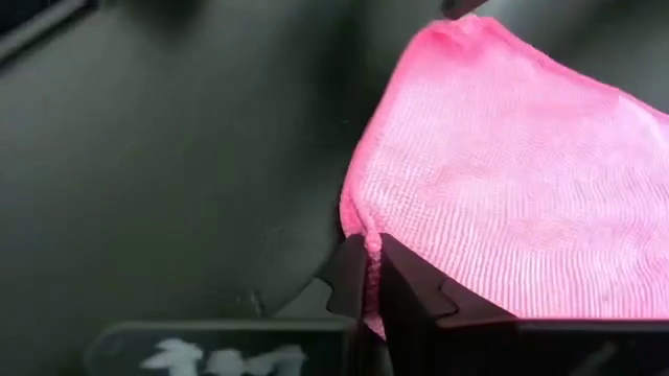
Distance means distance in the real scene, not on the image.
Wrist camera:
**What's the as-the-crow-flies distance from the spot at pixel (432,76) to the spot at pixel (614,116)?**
3.4 inches

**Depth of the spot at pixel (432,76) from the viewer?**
6.0 inches

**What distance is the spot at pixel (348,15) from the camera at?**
6.4 inches

